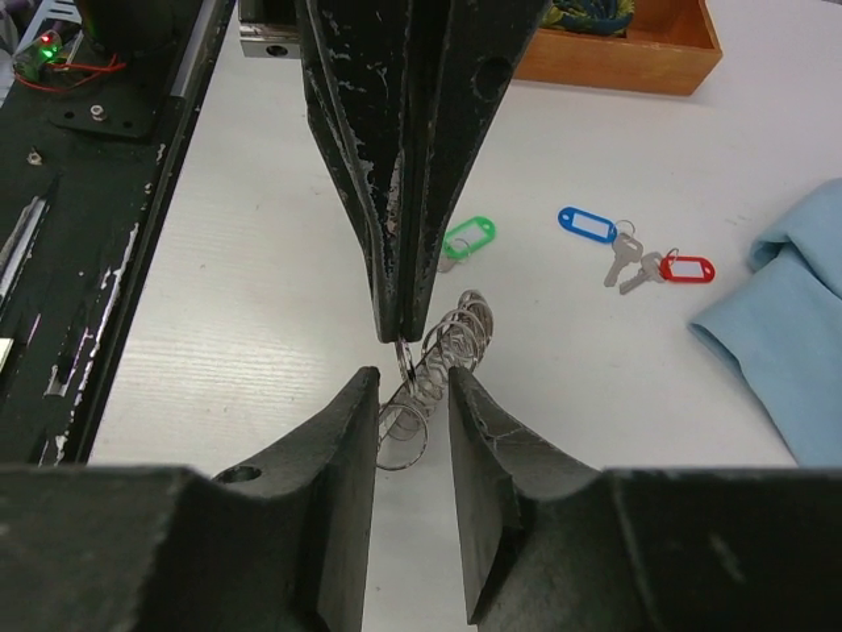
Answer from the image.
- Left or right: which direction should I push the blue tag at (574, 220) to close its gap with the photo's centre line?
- left
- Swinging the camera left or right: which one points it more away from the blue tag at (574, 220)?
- left
